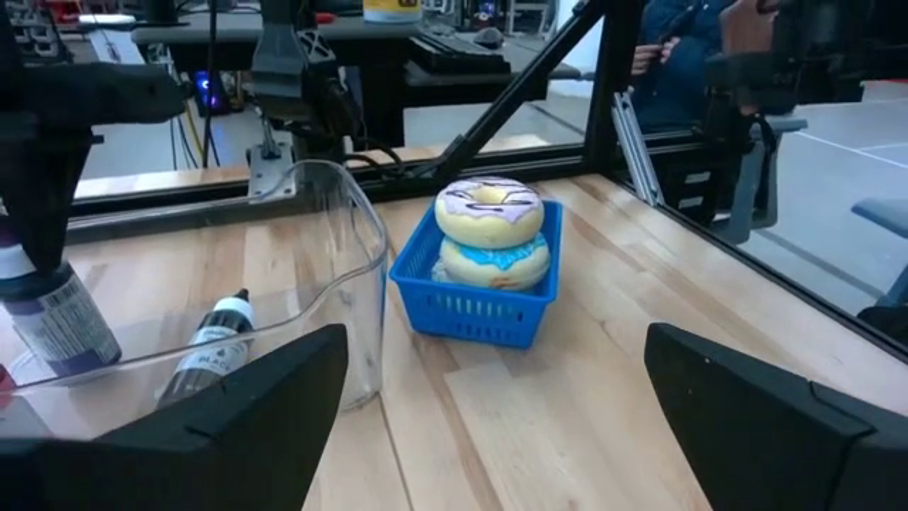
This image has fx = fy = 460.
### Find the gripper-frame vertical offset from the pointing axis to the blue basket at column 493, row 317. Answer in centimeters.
Down by 9.0 centimeters

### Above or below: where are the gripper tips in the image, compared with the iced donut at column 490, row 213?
Below

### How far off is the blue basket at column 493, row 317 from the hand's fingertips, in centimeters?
20.9 centimeters

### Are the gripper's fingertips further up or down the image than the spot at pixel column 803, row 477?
Up

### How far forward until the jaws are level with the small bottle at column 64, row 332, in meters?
0.137 meters

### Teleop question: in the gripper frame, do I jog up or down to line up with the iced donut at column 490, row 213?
Down

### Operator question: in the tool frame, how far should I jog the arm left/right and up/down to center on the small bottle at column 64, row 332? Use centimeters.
Left by 24.0 centimeters / down by 7.5 centimeters

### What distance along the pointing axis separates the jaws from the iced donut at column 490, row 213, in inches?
8.5 inches

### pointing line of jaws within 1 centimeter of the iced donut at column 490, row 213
No

